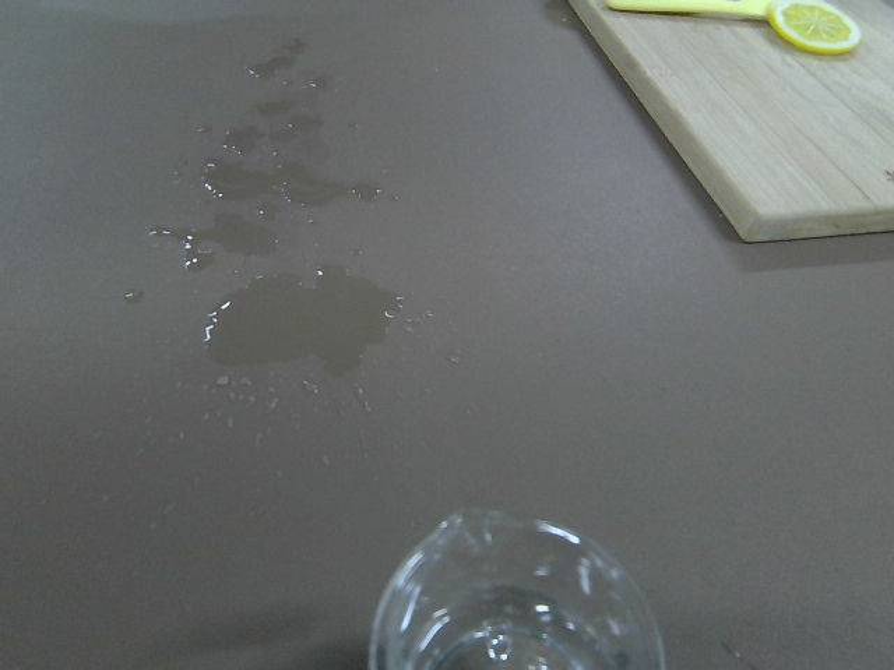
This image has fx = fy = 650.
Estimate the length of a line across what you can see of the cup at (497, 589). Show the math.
True size ≈ 7.6 cm
Edge pixels: (386, 589), (639, 589)
Size in pixels = 639 - 386 = 253 px
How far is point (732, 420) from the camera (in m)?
0.244
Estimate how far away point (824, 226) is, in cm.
31.4
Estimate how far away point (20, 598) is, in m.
0.187
